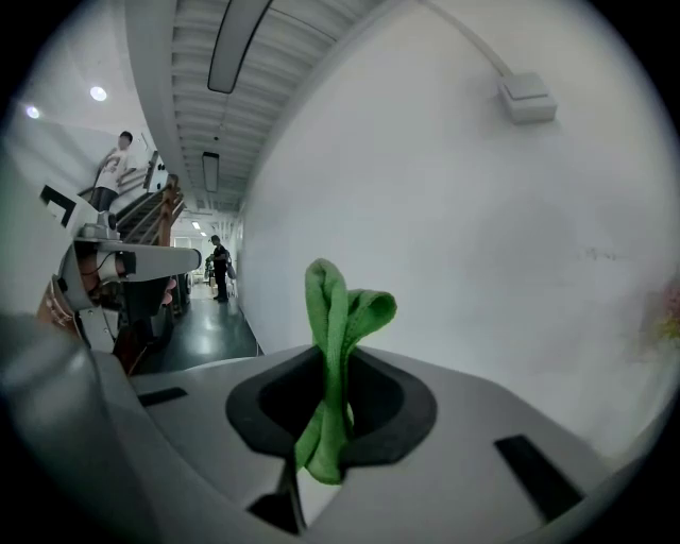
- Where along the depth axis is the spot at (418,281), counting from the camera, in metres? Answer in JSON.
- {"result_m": 0.307}
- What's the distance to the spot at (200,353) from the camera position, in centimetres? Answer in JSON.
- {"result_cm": 130.9}
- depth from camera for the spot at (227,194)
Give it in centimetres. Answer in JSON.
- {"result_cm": 288.2}
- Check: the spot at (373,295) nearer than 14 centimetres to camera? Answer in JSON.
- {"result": true}
